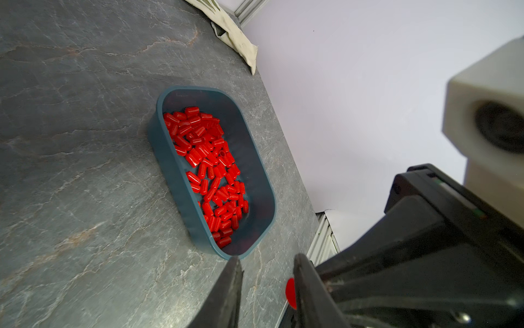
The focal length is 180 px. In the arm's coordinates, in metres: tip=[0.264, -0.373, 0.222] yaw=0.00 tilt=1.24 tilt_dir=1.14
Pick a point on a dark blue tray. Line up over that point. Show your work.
Dark blue tray: at (177, 98)
Spot straight below the gripper: (123, 277)
Gap right in the picture ~ -0.024 m (measured parallel to the ground, though from here the point appears right of the landing spot)
Gap up in the picture ~ 0.212 m
Picture right, in the arm's axes = (cos(yaw), sin(yaw)) = (cos(0.00), sin(0.00)) = (1.000, 0.000)
Picture up, in the arm's axes = (-sin(yaw), cos(yaw)) = (0.000, 1.000)
Move = gap right * picture right + gap up * picture up = -0.024 * (1.000, 0.000) + 0.212 * (0.000, 1.000) = (-0.024, 0.212) m
Goal = tip + move = (0.264, -0.373) + (-0.024, 0.212) = (0.240, -0.161) m
Distance to move = sqrt((-0.024)**2 + 0.212**2) = 0.213 m
Lined up already (within 0.02 m)? 0.213 >= 0.02, so no
